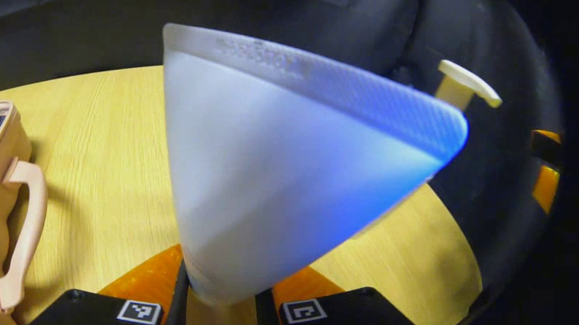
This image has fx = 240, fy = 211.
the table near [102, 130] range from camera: 20.4 cm.
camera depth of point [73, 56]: 20.7 cm.
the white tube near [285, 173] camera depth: 6.9 cm.
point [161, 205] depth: 17.8 cm.
